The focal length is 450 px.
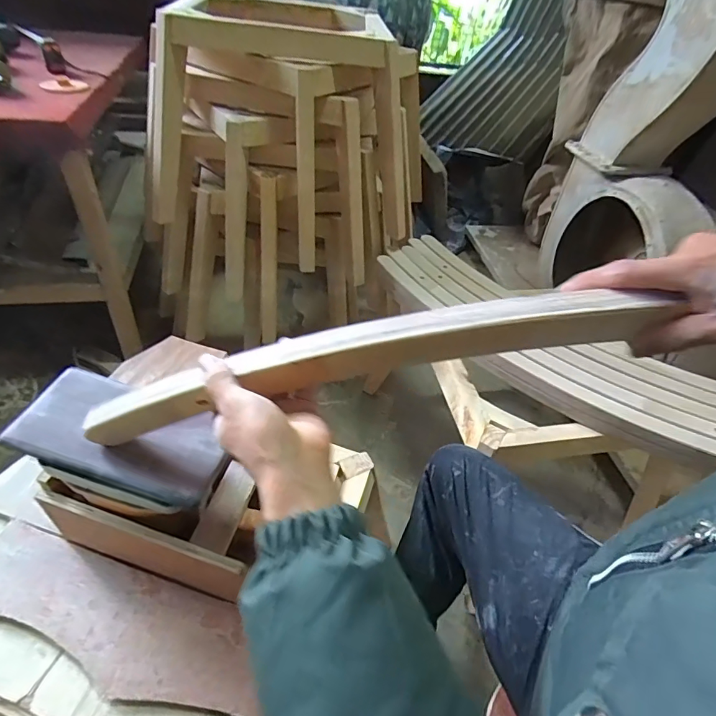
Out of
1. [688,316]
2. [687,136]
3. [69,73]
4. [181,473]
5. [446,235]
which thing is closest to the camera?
[688,316]

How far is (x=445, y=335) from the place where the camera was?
0.338 meters

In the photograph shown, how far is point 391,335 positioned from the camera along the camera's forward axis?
344mm

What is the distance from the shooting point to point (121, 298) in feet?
3.809

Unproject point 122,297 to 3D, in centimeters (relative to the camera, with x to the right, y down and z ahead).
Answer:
(-61.0, -15.7, 116.1)

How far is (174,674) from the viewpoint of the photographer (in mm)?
480

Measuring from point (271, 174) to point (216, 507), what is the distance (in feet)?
2.417

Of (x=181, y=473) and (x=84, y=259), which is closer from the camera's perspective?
(x=181, y=473)

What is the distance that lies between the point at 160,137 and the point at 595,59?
1.316 m

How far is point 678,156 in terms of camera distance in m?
1.196

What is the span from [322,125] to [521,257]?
1152mm

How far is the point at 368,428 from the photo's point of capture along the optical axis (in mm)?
1226

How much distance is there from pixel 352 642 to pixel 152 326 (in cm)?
151.2

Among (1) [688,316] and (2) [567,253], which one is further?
(2) [567,253]

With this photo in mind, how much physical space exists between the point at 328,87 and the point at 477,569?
901 millimetres

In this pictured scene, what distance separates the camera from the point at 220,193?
101.8 cm

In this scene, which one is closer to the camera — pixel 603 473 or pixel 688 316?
pixel 688 316

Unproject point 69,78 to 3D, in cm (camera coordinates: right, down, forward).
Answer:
(-64.6, -62.6, 100.6)

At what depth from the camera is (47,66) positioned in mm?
1037

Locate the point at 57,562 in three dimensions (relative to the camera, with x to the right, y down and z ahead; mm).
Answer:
(-365, 249, 545)

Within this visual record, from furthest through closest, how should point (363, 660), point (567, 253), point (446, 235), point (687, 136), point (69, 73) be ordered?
1. point (446, 235)
2. point (567, 253)
3. point (687, 136)
4. point (69, 73)
5. point (363, 660)

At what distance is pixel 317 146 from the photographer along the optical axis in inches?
38.63

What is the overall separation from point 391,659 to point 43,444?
1.324 feet
